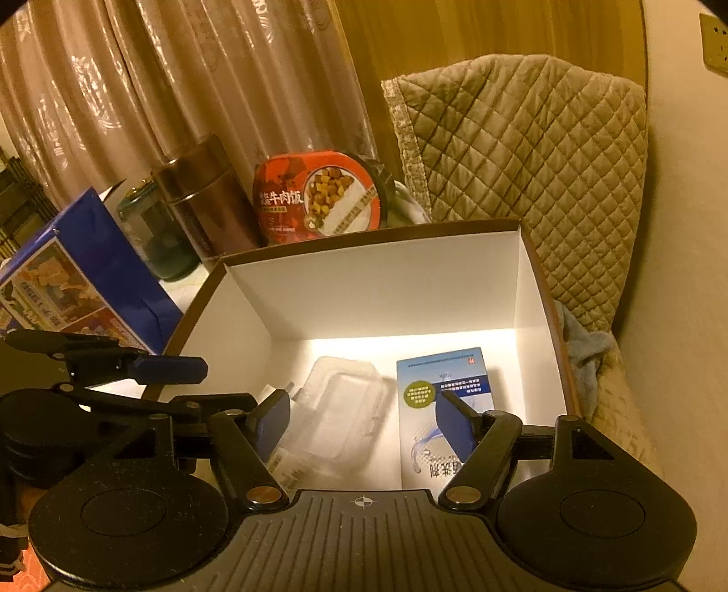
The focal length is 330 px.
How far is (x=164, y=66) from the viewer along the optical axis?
34.83 inches

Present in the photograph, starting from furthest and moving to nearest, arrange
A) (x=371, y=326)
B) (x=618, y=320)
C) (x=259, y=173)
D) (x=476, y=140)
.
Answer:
(x=618, y=320) > (x=259, y=173) > (x=476, y=140) > (x=371, y=326)

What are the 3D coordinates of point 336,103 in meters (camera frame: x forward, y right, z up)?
(1.139, -0.098, 0.817)

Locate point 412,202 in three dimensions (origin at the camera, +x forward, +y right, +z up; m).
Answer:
(0.445, 0.067, 0.153)

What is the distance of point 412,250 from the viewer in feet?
0.788

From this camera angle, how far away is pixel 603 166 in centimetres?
37.9

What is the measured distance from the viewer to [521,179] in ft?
1.372

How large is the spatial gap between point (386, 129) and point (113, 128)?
4.665 ft

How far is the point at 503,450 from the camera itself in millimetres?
73

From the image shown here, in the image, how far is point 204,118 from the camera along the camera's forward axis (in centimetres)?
109.9

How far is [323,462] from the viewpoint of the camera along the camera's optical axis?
250 millimetres

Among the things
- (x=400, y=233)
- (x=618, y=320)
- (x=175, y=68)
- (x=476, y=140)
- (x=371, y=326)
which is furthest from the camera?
(x=175, y=68)

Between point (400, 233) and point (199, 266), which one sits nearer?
point (400, 233)

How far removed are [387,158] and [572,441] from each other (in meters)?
0.475

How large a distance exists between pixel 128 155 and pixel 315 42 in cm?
95.3

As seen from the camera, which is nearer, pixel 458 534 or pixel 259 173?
pixel 458 534

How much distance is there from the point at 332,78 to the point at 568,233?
1.055m

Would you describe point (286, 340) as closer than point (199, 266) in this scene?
Yes

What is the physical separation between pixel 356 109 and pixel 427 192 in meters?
0.896

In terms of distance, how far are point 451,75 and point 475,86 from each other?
3.5 centimetres

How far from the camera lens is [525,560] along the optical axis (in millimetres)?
39

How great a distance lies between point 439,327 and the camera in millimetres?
298

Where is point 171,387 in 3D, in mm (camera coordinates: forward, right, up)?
(205, -131, -50)
